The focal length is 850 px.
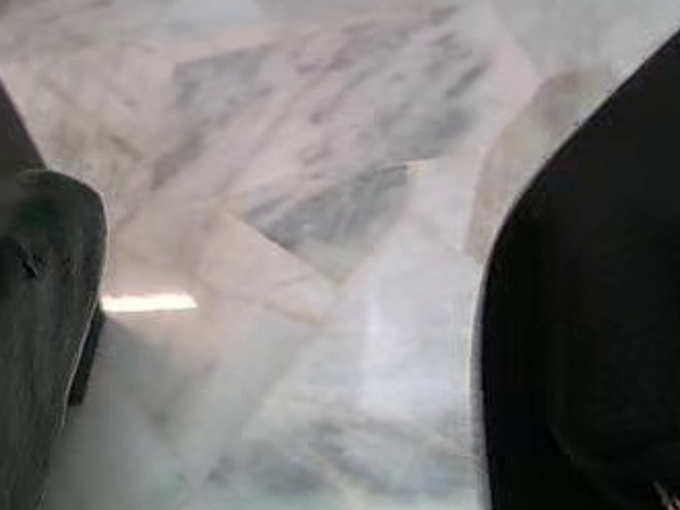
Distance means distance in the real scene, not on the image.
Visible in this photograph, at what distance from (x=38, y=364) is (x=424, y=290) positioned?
0.841m

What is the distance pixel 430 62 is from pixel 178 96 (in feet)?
1.214

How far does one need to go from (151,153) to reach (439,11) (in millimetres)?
451

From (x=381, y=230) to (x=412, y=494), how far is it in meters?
0.302

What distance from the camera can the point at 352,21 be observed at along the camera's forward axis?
47.84 inches

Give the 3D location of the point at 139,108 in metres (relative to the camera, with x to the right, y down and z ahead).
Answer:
(-0.293, -0.213, 1.213)

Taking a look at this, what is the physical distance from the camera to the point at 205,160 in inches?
43.86

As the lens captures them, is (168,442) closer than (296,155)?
Yes

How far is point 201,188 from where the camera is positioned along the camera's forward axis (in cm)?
108.4

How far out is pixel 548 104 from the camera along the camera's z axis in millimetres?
1022

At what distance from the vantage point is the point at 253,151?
43.32 inches

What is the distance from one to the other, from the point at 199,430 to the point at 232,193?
0.314 meters

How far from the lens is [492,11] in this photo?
1.150 m

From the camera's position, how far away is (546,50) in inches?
42.51

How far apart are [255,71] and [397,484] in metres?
0.642

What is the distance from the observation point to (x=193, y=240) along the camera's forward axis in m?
1.037

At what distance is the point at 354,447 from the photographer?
83.4 centimetres

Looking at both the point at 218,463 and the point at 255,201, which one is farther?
the point at 255,201

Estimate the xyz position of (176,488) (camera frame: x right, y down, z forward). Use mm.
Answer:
(-161, 228, 856)

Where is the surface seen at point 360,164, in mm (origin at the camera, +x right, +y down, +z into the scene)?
(25, -111, 1040)
